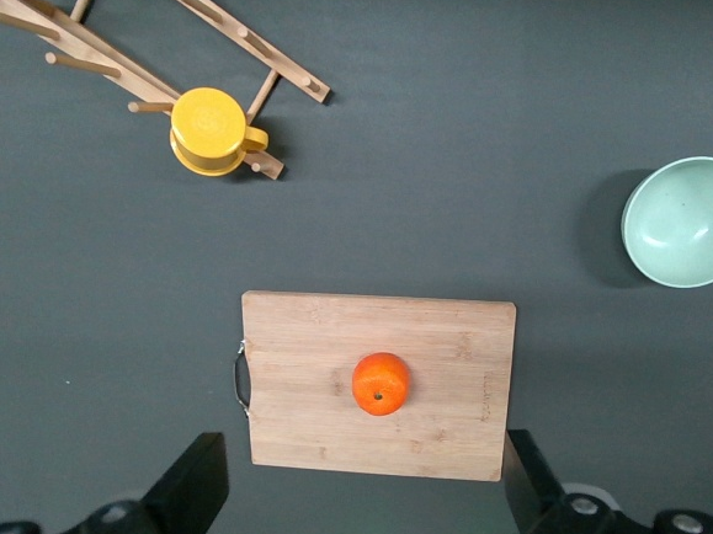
- Say how far the tool tip is from the orange. Report lengths in inches.
- 14.9 inches.
